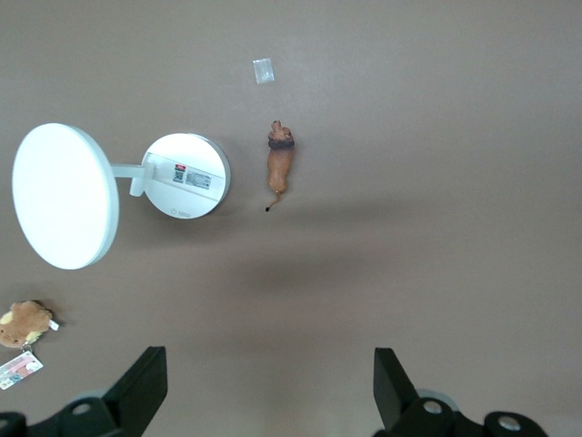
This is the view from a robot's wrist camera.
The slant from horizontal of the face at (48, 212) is 22 deg.
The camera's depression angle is 77 deg.
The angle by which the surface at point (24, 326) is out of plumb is 69 deg.
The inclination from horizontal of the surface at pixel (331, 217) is 0 deg.
